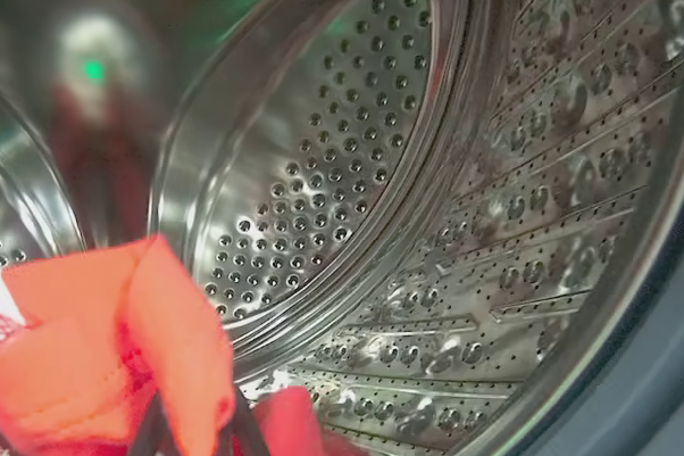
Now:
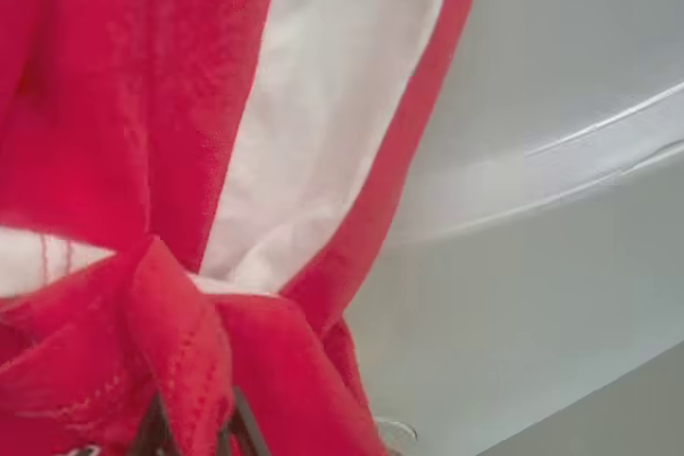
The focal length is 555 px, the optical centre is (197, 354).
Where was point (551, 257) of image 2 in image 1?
out of view
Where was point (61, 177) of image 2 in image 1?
out of view
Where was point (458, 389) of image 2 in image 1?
out of view
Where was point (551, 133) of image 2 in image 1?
out of view
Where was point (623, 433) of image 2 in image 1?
out of view
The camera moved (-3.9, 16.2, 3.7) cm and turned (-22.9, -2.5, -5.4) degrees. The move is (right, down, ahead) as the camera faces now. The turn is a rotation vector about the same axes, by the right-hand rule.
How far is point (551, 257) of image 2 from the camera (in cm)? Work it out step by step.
In image 1: out of view, so can't triangulate
Depth by eye ≈ 19.0 cm
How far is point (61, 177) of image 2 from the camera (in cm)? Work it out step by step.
In image 1: out of view, so can't triangulate
Depth by eye ≈ 11.4 cm
